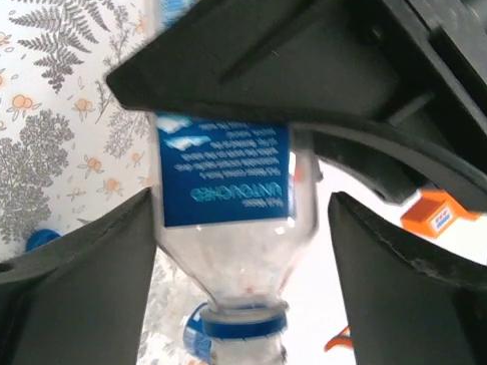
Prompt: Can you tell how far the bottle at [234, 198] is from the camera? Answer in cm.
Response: 11.8 centimetres

